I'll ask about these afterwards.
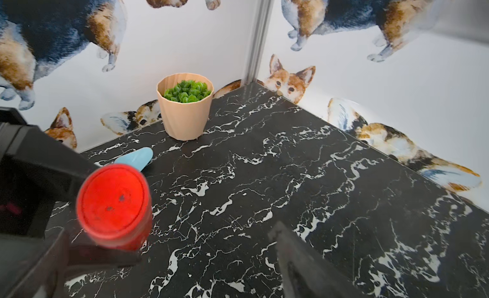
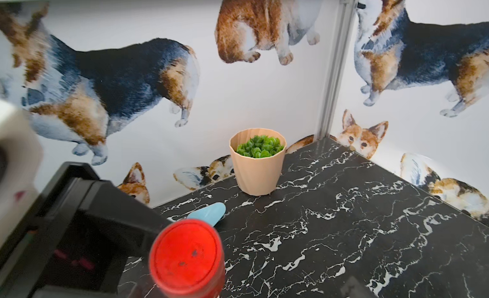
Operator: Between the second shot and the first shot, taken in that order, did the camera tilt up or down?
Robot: Down.
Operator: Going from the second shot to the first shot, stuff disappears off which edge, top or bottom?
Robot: Top.
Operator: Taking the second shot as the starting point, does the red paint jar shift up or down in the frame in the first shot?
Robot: Up.
